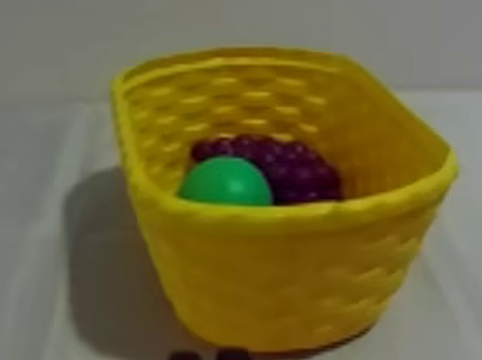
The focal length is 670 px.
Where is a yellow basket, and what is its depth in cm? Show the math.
Position in the image: (278, 276)
Edge pixels: (135, 213), (454, 178)
Size in the image = sqrt((454 - 135)**2 + (213 - 178)**2) = 321 px
True size ~ 17.7 cm
Depth = focal length * true size / size in the image = 670 * 17.7 / 321 = 36.9 cm
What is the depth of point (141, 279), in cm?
46.5
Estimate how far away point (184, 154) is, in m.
0.542
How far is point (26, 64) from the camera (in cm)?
71.5
